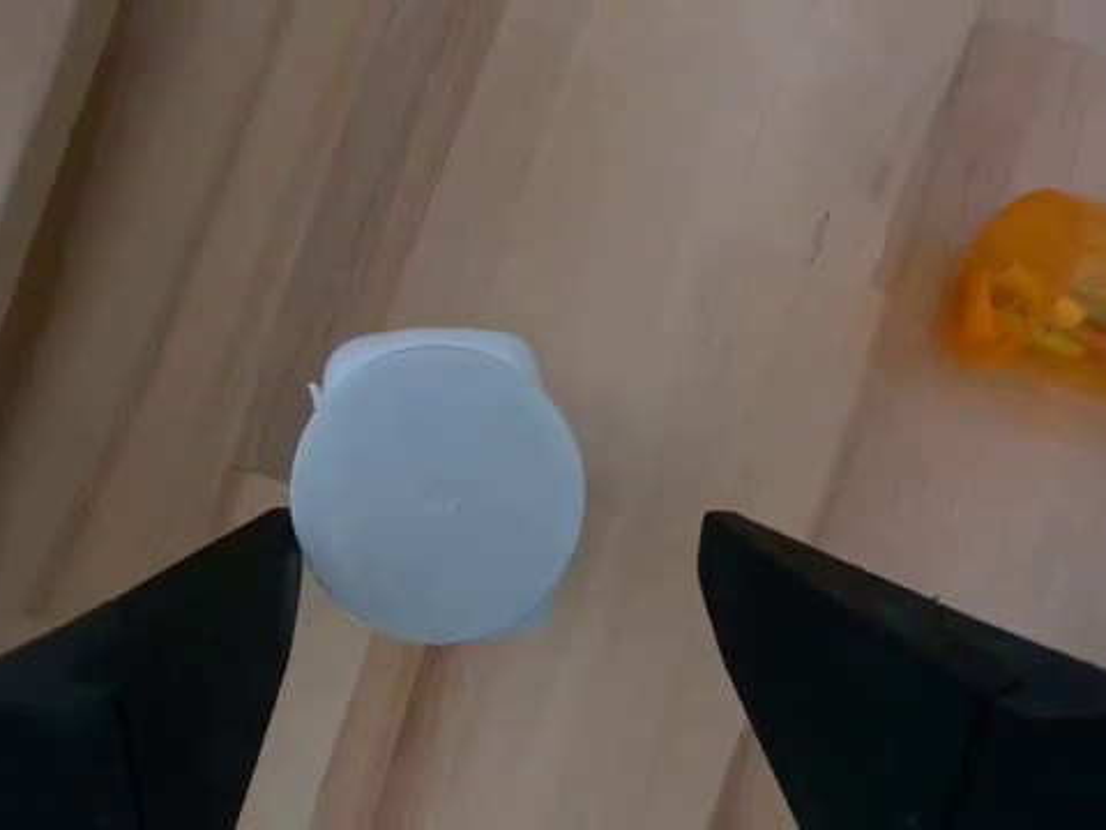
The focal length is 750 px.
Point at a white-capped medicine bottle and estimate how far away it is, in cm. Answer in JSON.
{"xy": [441, 483], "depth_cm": 9.6}
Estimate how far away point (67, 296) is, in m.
0.18
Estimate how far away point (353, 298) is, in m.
0.18
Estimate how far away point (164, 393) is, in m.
0.18
